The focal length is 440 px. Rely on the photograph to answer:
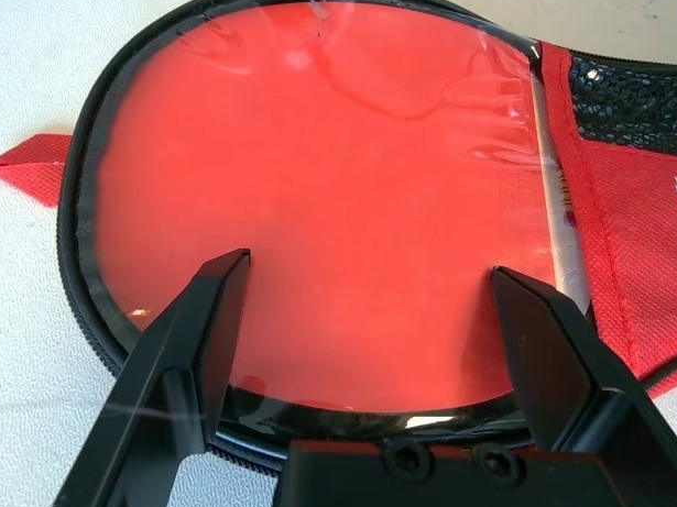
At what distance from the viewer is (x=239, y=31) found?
17.1 cm

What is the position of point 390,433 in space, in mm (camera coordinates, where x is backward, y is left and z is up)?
(-118, -14, -49)

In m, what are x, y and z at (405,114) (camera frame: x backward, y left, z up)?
(-0.162, -0.025, 0.052)

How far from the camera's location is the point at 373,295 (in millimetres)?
134

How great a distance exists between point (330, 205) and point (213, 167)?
0.043m

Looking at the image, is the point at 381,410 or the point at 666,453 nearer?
the point at 666,453

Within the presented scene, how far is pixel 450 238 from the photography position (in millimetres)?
142

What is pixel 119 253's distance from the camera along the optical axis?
0.135 metres

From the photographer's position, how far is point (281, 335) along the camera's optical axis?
5.00 inches

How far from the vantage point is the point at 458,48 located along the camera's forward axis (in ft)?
0.566

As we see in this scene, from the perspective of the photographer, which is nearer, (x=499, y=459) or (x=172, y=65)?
(x=499, y=459)

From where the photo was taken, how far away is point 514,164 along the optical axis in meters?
0.160

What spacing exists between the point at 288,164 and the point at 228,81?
44mm

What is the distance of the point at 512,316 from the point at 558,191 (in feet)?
0.232

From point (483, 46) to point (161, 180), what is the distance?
135mm

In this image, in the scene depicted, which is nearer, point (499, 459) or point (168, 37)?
point (499, 459)

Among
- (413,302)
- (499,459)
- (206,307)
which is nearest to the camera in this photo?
(499,459)

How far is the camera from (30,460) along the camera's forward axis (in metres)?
0.133

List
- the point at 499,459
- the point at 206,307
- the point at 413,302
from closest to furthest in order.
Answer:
the point at 499,459 → the point at 206,307 → the point at 413,302

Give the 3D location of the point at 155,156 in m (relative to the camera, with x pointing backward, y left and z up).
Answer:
(-0.149, 0.063, 0.033)

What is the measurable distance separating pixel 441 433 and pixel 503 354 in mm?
30

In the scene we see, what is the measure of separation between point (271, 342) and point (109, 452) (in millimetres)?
66

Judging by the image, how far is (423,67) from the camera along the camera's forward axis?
0.555ft
